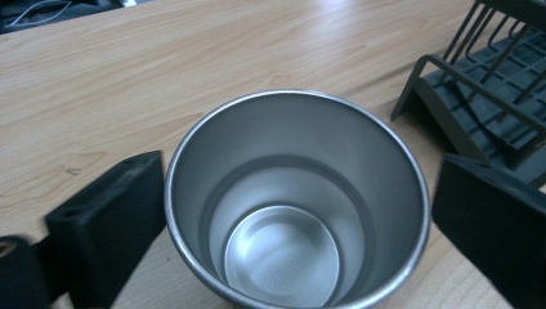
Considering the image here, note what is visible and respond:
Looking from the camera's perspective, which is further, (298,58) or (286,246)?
(298,58)

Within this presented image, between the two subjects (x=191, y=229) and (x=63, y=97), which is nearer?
(x=191, y=229)

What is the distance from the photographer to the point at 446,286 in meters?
0.146

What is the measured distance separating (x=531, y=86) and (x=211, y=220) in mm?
193

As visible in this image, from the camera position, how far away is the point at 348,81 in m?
0.244

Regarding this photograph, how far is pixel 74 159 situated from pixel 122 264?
15.8 centimetres

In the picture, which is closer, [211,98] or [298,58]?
[211,98]

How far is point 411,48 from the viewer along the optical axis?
278 mm

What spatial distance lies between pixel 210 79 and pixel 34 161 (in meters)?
0.139

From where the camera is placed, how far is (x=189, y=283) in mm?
144

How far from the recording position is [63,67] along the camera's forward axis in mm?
246

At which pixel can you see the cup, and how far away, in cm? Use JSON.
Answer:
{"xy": [296, 193], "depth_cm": 13.8}

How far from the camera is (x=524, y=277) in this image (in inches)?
2.39

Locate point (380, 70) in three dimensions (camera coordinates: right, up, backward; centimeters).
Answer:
(9.8, 7.8, -25.5)

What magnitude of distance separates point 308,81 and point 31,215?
215 millimetres

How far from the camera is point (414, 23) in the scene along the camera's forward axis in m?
0.307

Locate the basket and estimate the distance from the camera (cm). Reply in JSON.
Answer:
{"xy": [489, 97], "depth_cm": 14.8}

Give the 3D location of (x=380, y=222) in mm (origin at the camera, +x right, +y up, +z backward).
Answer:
(41, -26, -106)

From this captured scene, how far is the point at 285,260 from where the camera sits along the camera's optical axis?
0.135 m
